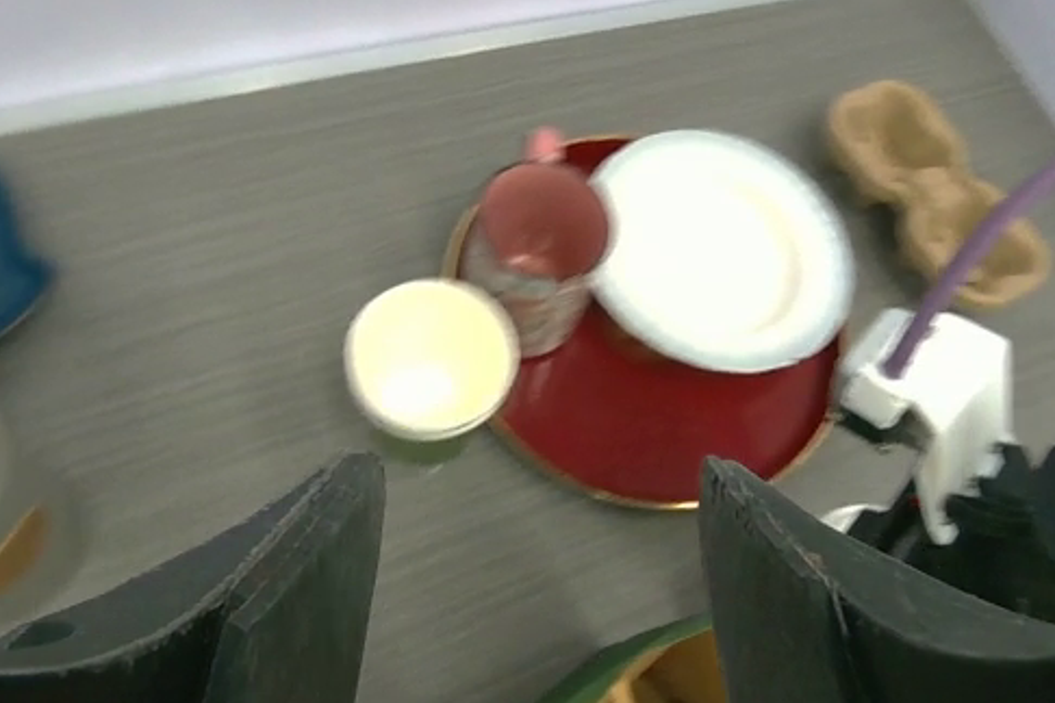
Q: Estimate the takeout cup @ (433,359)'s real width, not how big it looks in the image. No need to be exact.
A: Around 10 centimeters.
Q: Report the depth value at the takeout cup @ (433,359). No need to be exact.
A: Around 46 centimeters.
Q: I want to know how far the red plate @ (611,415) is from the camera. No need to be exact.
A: Around 60 centimeters.
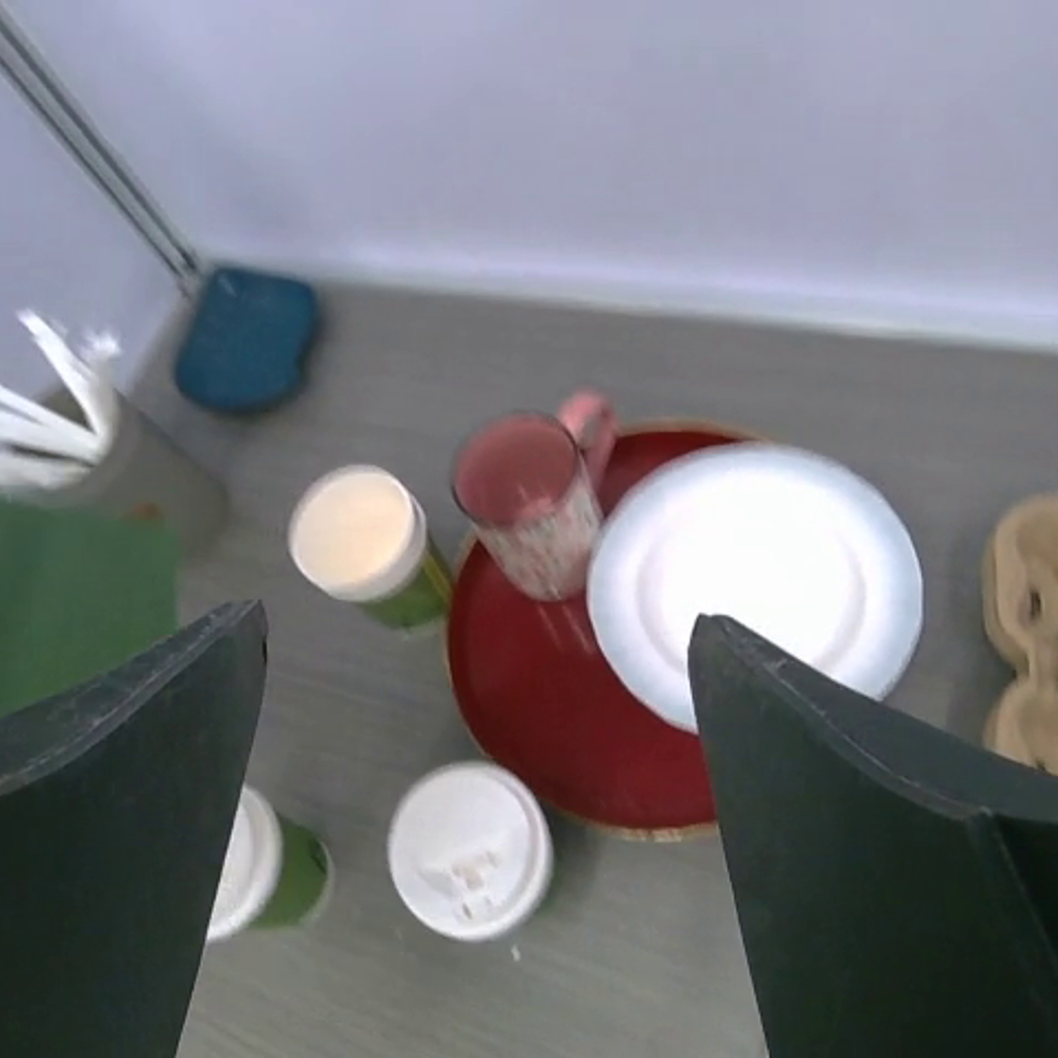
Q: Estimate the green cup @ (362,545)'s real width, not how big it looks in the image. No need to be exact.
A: Around 8 centimeters.
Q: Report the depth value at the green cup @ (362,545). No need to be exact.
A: Around 56 centimeters.
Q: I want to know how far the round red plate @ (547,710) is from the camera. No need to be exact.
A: Around 60 centimeters.
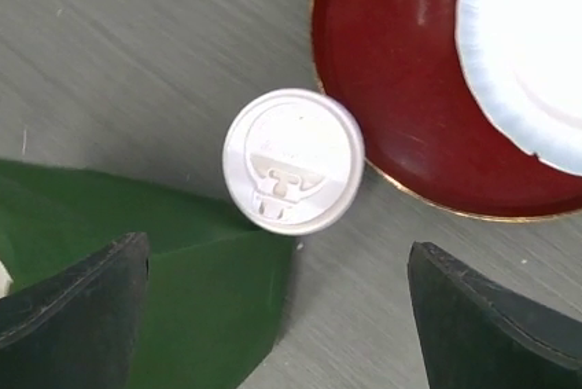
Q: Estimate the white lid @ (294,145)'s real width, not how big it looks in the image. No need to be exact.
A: Around 9 centimeters.
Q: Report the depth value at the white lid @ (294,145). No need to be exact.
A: Around 33 centimeters.
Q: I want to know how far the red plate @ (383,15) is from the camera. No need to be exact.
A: Around 43 centimeters.
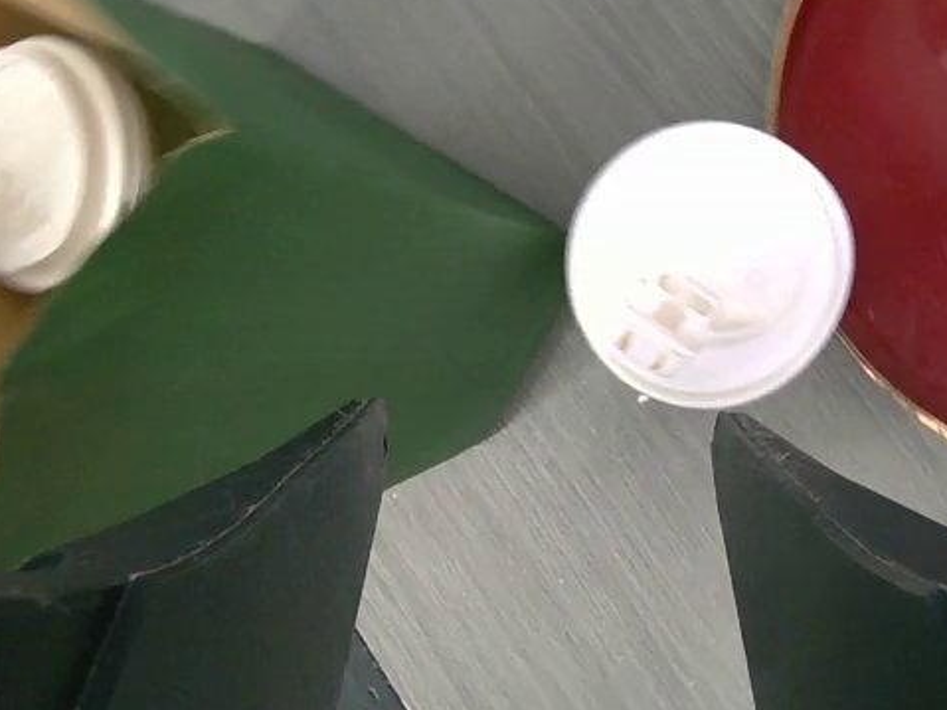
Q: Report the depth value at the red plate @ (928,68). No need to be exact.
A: Around 33 centimeters.
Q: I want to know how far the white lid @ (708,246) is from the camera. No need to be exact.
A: Around 24 centimeters.
